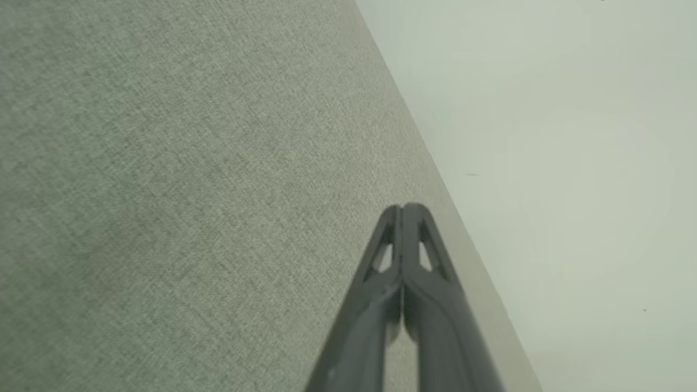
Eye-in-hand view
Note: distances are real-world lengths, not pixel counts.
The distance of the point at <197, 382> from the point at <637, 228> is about 27.9 in.
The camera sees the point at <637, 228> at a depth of 25.0 in.
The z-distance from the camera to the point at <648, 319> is 28.1 in.
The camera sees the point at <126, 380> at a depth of 6.0 in.
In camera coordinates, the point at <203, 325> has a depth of 7.1 in.
